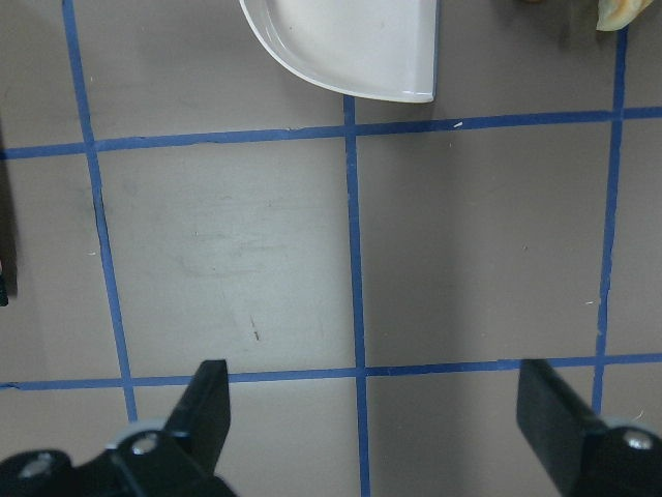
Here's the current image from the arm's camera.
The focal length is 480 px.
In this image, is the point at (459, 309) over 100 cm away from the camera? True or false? False
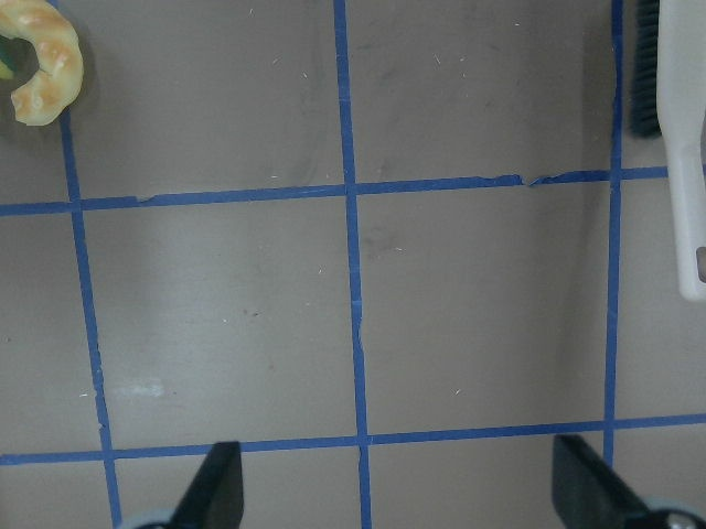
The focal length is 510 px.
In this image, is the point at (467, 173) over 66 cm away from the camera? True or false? False
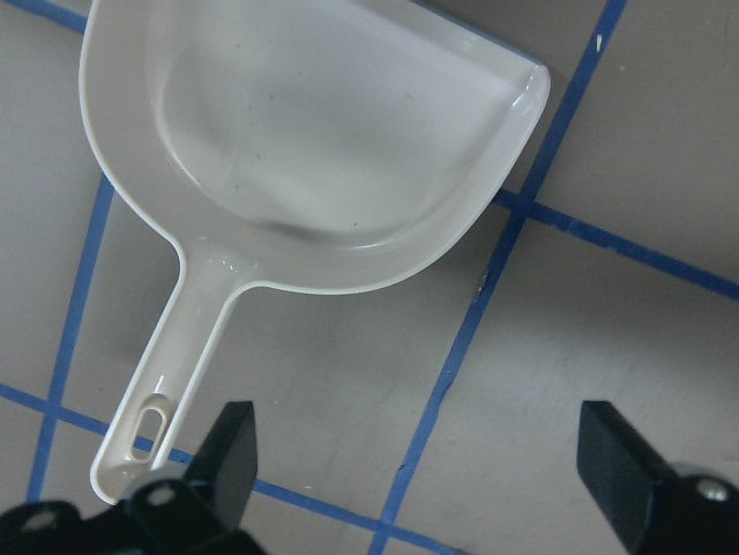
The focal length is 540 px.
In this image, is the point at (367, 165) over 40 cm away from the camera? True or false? False
